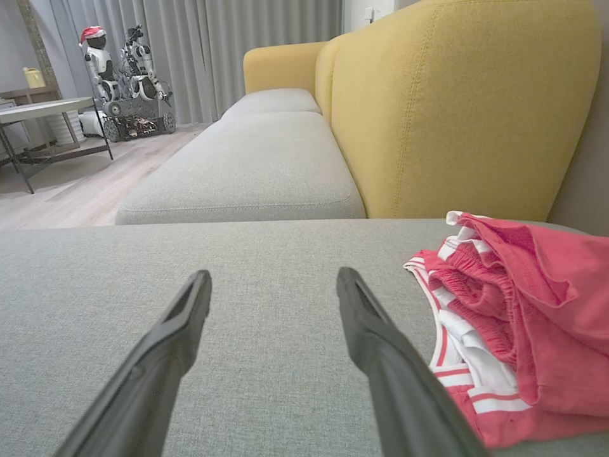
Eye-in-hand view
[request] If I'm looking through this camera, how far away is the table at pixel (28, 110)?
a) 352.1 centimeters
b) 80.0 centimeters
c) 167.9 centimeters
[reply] c
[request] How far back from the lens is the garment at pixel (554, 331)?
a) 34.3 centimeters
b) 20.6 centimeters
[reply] b
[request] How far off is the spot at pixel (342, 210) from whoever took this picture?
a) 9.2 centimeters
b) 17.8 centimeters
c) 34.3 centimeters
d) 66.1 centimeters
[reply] d
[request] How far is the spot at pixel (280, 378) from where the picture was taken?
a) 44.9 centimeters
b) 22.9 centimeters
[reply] b
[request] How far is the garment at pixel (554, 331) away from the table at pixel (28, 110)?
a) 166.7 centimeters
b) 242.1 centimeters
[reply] b
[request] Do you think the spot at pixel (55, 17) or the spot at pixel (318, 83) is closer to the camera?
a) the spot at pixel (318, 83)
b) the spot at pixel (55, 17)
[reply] a
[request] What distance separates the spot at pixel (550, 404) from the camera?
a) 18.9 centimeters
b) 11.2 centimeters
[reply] a
